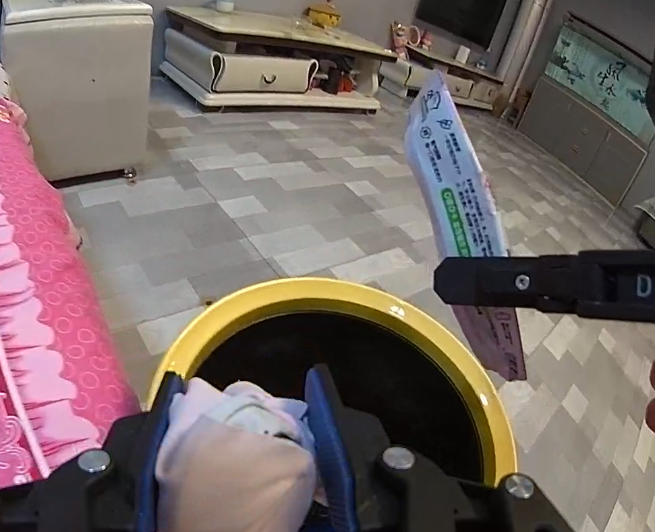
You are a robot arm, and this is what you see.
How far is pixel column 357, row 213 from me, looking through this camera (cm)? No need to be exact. Roughly 158 cm from the viewpoint.
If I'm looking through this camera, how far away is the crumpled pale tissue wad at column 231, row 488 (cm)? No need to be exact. Looks like 8 cm.
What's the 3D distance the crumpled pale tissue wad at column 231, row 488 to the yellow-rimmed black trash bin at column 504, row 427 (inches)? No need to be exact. My estimate is 11 in.
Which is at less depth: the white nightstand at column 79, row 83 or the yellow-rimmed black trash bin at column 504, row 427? The yellow-rimmed black trash bin is nearer.
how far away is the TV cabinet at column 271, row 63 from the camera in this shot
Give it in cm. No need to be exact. Depth: 193 cm.
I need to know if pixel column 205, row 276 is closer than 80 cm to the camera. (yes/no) No
